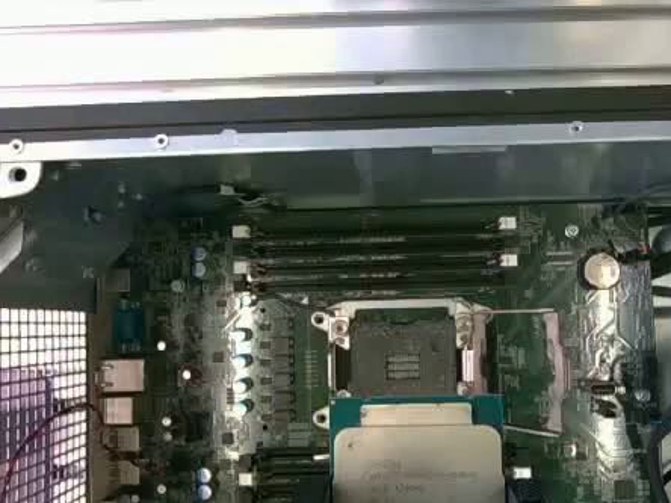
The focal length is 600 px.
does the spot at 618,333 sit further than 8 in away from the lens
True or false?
true

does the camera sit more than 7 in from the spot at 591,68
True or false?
true

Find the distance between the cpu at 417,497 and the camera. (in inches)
5.8

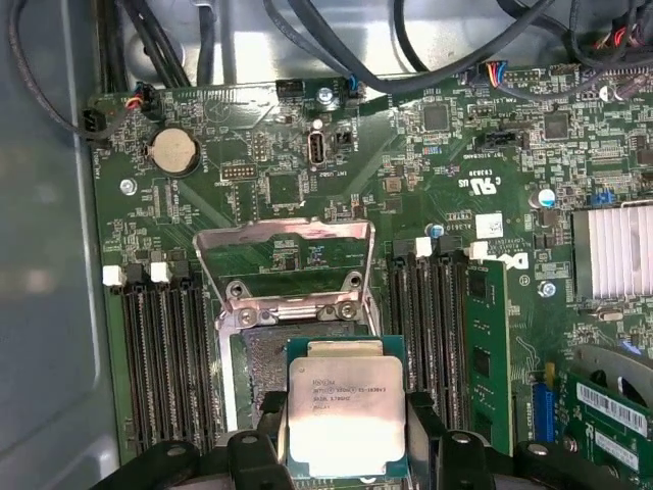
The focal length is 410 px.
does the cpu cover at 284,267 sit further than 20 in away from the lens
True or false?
false

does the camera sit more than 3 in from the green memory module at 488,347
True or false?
true

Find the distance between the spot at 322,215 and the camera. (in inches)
7.5

